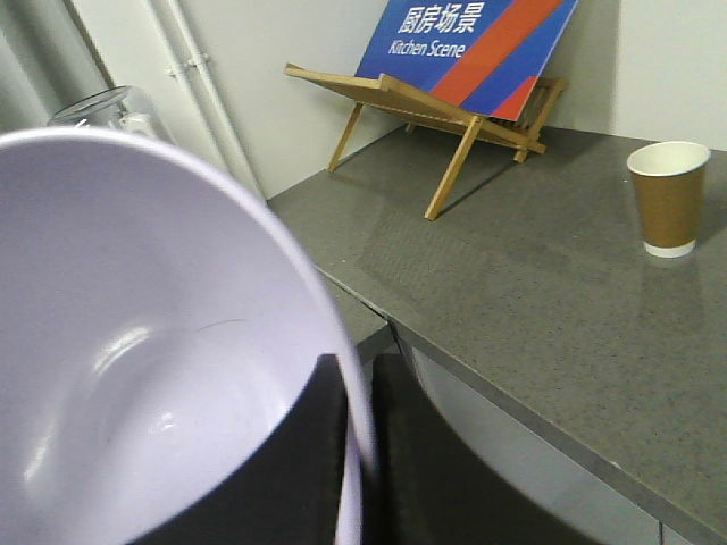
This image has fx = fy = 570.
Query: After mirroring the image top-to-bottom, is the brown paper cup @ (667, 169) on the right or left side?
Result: Right
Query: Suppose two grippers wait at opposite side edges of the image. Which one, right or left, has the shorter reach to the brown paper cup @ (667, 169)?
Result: Right
